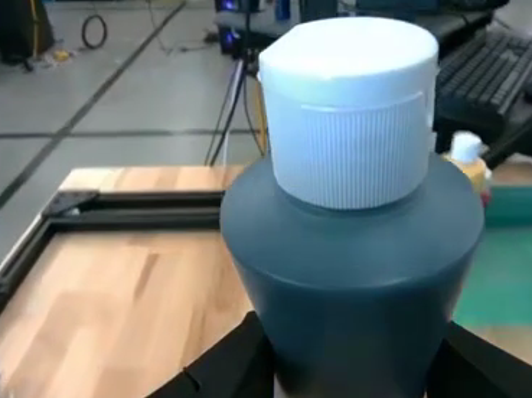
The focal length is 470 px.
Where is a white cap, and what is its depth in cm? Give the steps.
Pixel: (348, 110)
Opposite edges: (266, 113), (433, 113)
Size in pixels = 433 − 266 = 167 px
Real size ≈ 2.4 cm
Depth = focal length × real size ÷ size in pixels = 470 × 2.4 ÷ 167 = 6.8 cm
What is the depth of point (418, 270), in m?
0.07
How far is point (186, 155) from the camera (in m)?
2.56
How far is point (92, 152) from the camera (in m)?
2.60
